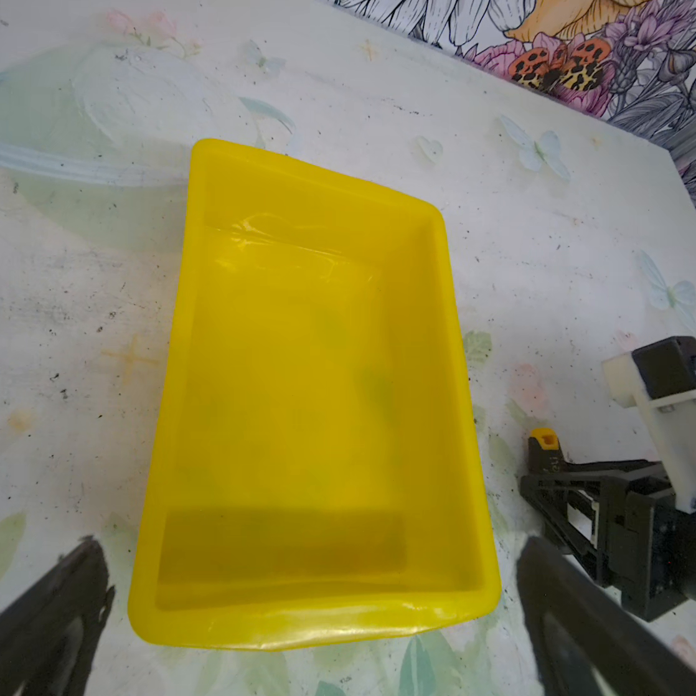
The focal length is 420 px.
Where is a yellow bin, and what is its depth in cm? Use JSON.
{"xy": [315, 388], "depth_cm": 29.8}
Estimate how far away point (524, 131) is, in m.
0.549
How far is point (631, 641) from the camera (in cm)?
6.6
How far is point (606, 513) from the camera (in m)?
0.257
